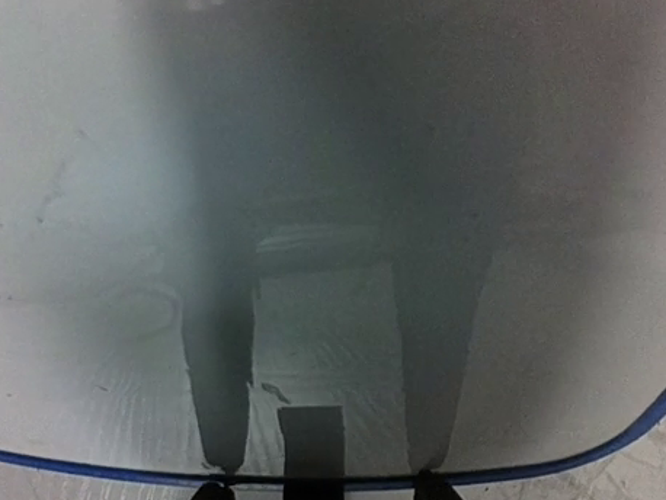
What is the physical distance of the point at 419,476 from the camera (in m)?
0.116

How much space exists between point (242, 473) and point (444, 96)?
0.101 meters

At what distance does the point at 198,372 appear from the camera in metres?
0.086

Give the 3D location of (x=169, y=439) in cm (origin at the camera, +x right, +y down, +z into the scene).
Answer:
(-3.7, 4.3, 10.5)

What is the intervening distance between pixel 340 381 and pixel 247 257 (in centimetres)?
3.2

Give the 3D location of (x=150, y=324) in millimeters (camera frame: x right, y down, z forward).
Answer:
(-30, 12, 78)

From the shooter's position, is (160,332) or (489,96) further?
(160,332)

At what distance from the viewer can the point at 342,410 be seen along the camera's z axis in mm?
94

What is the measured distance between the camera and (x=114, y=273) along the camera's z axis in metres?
0.071

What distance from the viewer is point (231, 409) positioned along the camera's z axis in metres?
0.094

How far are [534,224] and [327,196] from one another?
0.093 ft

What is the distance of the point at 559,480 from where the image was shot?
116mm

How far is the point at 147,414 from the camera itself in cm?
9.7

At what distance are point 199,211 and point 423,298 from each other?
3.5 cm

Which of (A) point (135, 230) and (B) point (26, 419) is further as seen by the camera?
(B) point (26, 419)

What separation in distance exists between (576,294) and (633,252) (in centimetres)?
1.2

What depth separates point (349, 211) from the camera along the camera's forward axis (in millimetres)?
63

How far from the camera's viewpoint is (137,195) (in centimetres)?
6.1

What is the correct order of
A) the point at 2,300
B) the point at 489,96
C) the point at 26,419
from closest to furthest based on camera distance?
the point at 489,96
the point at 2,300
the point at 26,419

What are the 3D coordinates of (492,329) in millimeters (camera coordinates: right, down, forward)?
(26, 13, 78)

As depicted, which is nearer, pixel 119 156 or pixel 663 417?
pixel 119 156

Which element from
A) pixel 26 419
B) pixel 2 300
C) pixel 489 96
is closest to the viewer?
pixel 489 96

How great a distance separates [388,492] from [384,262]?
3.03 inches
